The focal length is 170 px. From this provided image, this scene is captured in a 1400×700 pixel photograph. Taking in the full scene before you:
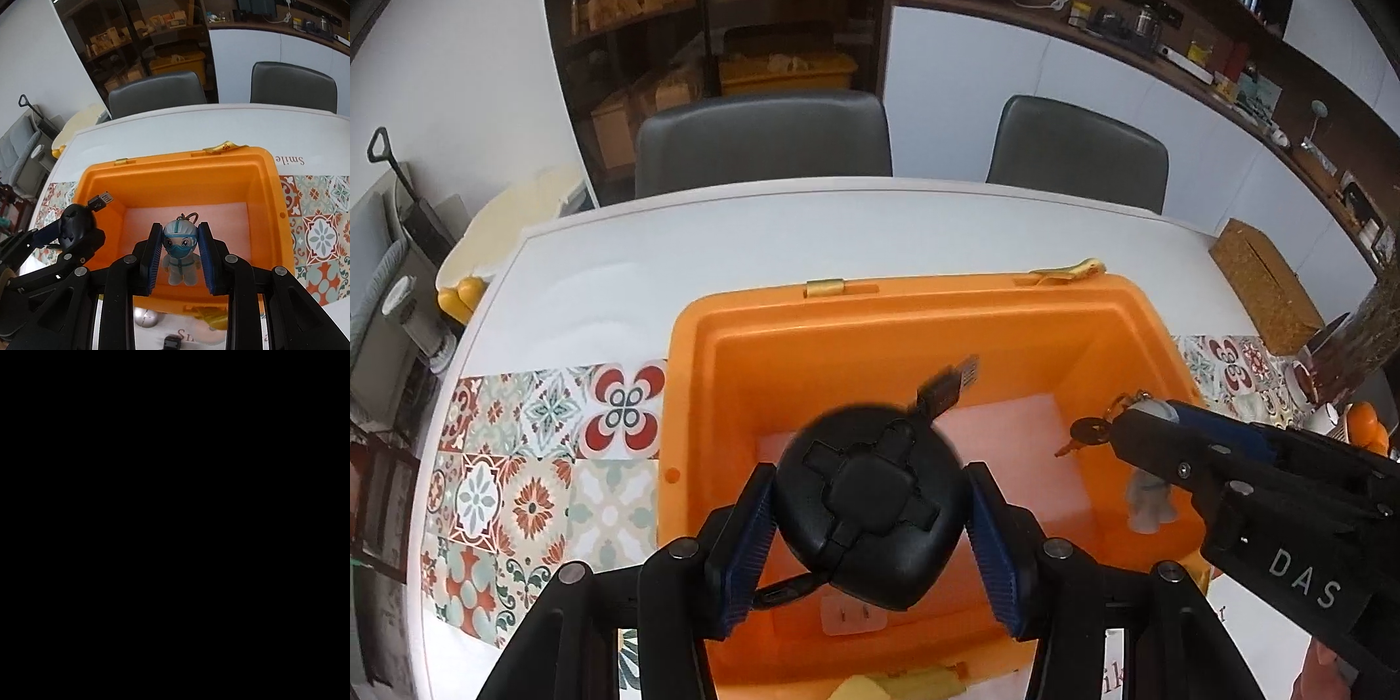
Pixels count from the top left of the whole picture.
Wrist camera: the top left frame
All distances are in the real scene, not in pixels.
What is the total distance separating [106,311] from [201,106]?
578mm

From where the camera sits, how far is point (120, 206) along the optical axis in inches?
13.09

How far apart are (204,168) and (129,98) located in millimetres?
513

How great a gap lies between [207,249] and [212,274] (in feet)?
0.06

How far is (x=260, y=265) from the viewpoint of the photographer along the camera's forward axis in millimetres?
180

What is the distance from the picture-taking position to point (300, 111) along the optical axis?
0.42 meters

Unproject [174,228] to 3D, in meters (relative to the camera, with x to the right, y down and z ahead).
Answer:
(0.000, 0.037, 0.111)

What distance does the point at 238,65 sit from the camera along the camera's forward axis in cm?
73.4

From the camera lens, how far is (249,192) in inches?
10.16

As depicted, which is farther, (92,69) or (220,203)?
(92,69)

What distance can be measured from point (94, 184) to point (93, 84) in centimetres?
111.4

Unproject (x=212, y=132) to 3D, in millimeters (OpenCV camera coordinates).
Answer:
(104, -121, 448)

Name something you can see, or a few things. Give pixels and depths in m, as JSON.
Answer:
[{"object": "masked figurine", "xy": [181, 253], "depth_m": 0.107}, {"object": "pale floor", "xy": [220, 215], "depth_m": 0.293}]

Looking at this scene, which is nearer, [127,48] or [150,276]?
[150,276]

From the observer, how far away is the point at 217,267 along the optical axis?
0.07 m

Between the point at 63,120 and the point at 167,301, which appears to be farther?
the point at 63,120

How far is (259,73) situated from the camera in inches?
17.15

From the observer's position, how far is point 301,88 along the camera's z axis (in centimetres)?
40.4
